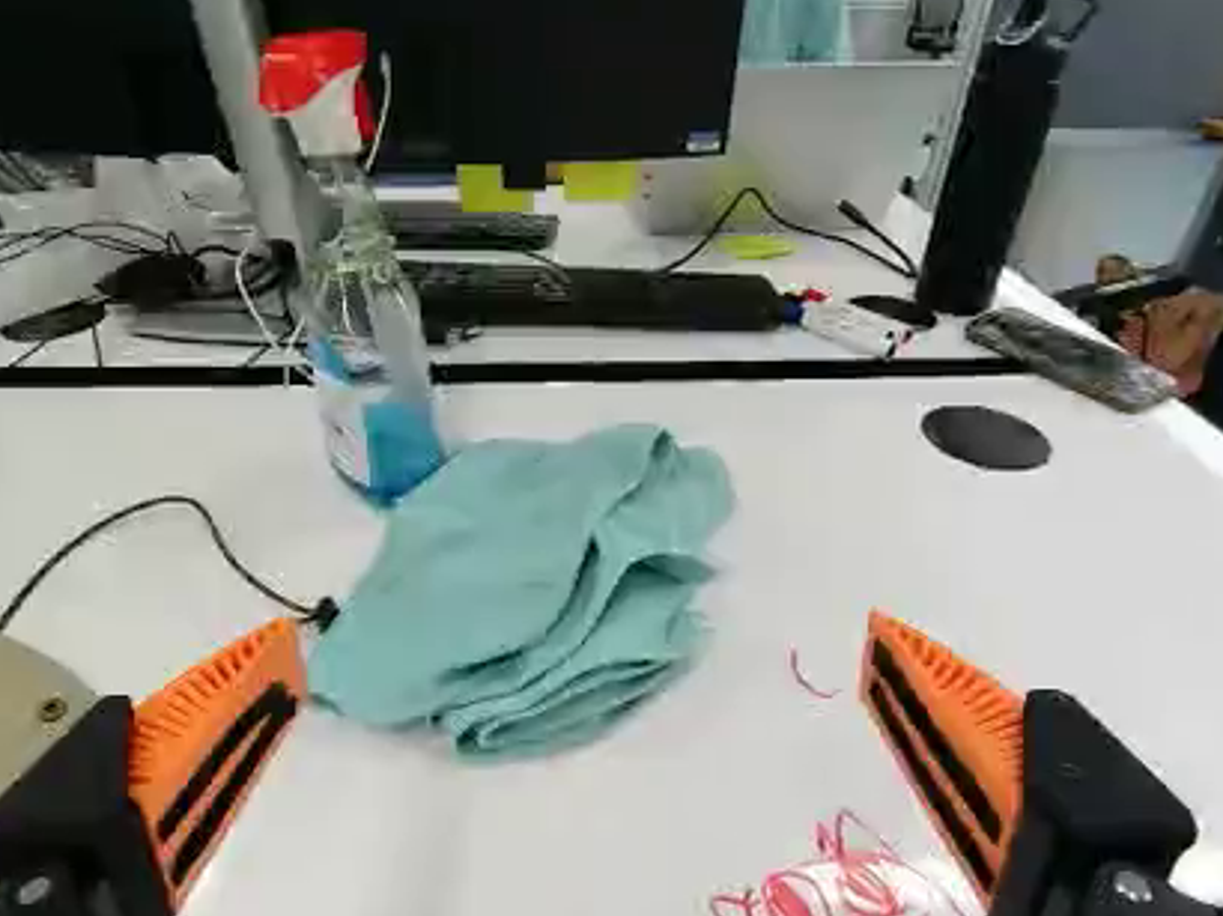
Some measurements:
Should someone behind the camera, looking the same way, grab the spray bottle at (362, 308) with their left or right hand if they want to reach across their body? -> right
If the phone is ranked as more distant from the camera than the spray bottle at (362, 308), is that ranking correct or wrong? -> correct
Which of the phone or the spray bottle at (362, 308) could the wrist camera touch with a shorter straight move? -> the spray bottle
If the picture were mirrored vertically, on which side of the phone would the spray bottle at (362, 308) show up, left or right? -> left
Pulling the phone to centre it in the picture: is the leading edge its right or left side? -> left
